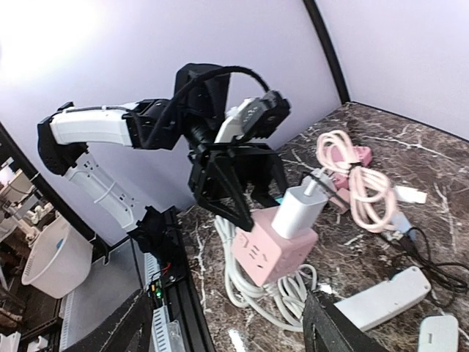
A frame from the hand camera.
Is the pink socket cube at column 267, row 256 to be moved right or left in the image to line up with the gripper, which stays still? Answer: Left.
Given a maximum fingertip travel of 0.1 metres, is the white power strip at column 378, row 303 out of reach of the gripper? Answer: Yep.
